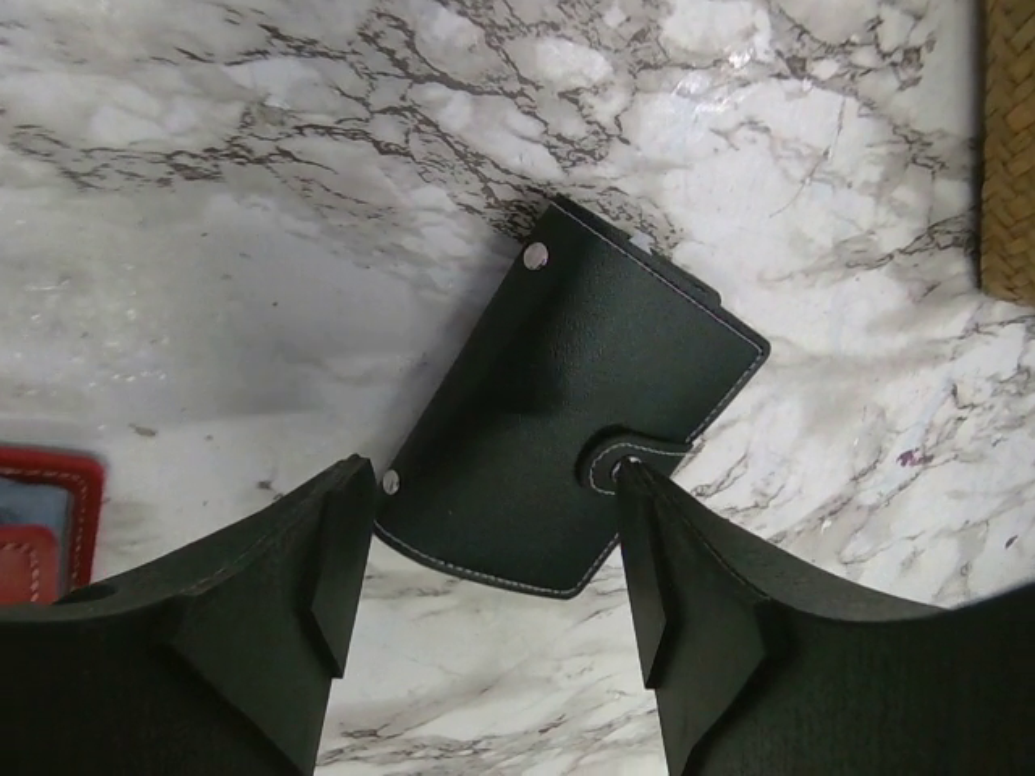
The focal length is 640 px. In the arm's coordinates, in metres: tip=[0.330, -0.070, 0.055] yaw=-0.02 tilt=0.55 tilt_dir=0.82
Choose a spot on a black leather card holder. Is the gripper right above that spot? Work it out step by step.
Black leather card holder: pixel (566, 404)
Where the gripper would land: (467, 434)
Offset right in the image ≈ 0.026 m
Offset up in the image ≈ 0.007 m
Image right, in the arm's axes = (cos(yaw), sin(yaw)) = (cos(-0.02), sin(-0.02)) = (1.000, -0.020)
Image up, in the arm's axes = (-sin(yaw), cos(yaw)) = (0.020, 1.000)
Move = offset right × image right + offset up × image up = 0.026 × (1.000, -0.020) + 0.007 × (0.020, 1.000) = (0.026, 0.006) m
New position = tip + move = (0.330, -0.070) + (0.026, 0.006) = (0.356, -0.064) m
Length of the move = √(0.026² + 0.006²) = 0.027 m
Lined up (within 0.02 m)? 0.027 ≥ 0.02, so no
